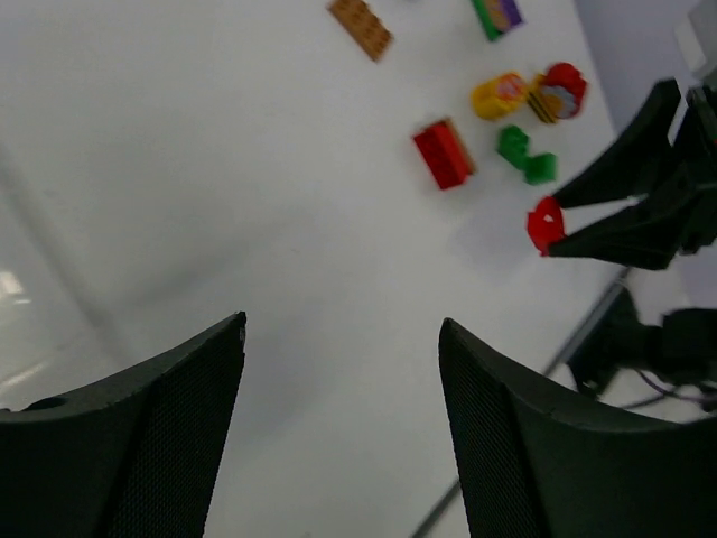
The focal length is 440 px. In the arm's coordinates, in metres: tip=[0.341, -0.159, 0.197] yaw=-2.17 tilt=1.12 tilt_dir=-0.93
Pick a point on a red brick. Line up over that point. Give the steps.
Red brick: at (445, 154)
Where the gripper would land: (197, 326)
Gap right in the picture ≈ 0.211 m
Gap up in the picture ≈ 0.167 m
Picture right, in the arm's axes = (cos(yaw), sin(yaw)) = (cos(-2.17), sin(-2.17)) = (-0.564, -0.826)
Picture up, in the arm's axes = (-sin(yaw), cos(yaw)) = (0.826, -0.564)
Move = gap right · picture right + gap up · picture up = 0.211 · (-0.564, -0.826) + 0.167 · (0.826, -0.564) = (0.019, -0.268) m
Target = tip + move = (0.341, -0.159) + (0.019, -0.268) = (0.360, -0.427) m
Distance to move = √(0.019² + (-0.268)²) = 0.269 m
Already lined up (within 0.02 m)? 0.269 ≥ 0.02, so no
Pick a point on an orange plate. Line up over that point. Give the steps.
Orange plate: at (361, 25)
Where the gripper would land: (197, 326)
Gap right in the picture ≈ 0.123 m
Gap up in the picture ≈ 0.274 m
Picture right, in the arm's axes = (cos(yaw), sin(yaw)) = (cos(-2.17), sin(-2.17)) = (-0.564, -0.826)
Picture up, in the arm's axes = (-sin(yaw), cos(yaw)) = (0.826, -0.564)
Move = gap right · picture right + gap up · picture up = 0.123 · (-0.564, -0.826) + 0.274 · (0.826, -0.564) = (0.157, -0.256) m
Target = tip + move = (0.341, -0.159) + (0.157, -0.256) = (0.498, -0.415) m
Distance to move = √(0.157² + (-0.256)²) = 0.300 m
Already lined up (within 0.02 m)? 0.300 ≥ 0.02, so no
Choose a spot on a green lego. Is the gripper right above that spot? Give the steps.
Green lego: at (524, 155)
Where the gripper would land: (197, 326)
Gap right in the picture ≈ 0.356 m
Gap up in the picture ≈ 0.207 m
Picture right, in the arm's axes = (cos(yaw), sin(yaw)) = (cos(-2.17), sin(-2.17)) = (-0.564, -0.826)
Picture up, in the arm's axes = (-sin(yaw), cos(yaw)) = (0.826, -0.564)
Move = gap right · picture right + gap up · picture up = 0.356 · (-0.564, -0.826) + 0.207 · (0.826, -0.564) = (-0.030, -0.411) m
Target = tip + move = (0.341, -0.159) + (-0.030, -0.411) = (0.311, -0.570) m
Distance to move = √((-0.030)² + (-0.411)²) = 0.412 m
Lined up (within 0.02 m)? 0.412 ≥ 0.02, so no
